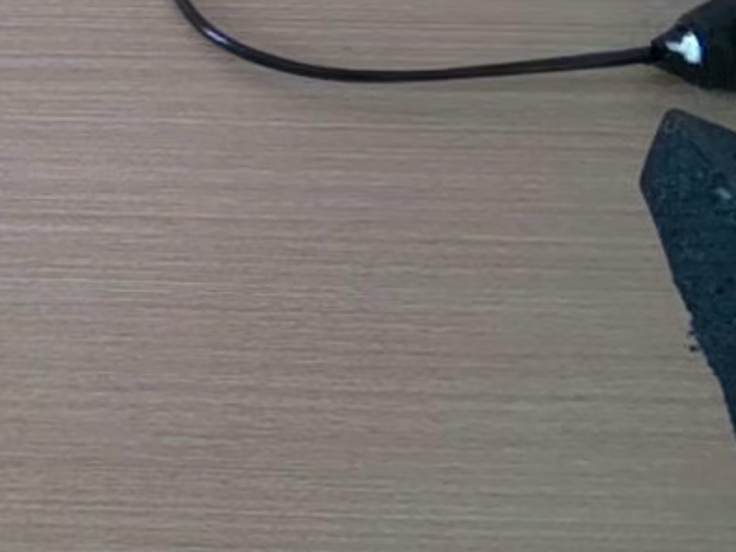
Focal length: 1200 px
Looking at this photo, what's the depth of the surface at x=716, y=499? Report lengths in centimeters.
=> ~30.6 centimeters
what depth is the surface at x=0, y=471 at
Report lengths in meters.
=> ~0.273 meters
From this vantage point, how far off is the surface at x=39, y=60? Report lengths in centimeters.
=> ~33.9 centimeters
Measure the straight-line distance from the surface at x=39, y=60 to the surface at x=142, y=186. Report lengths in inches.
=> ~2.2 inches
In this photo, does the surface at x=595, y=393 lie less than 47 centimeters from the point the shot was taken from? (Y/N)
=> Y
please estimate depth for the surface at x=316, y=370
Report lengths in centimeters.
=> ~30.3 centimeters
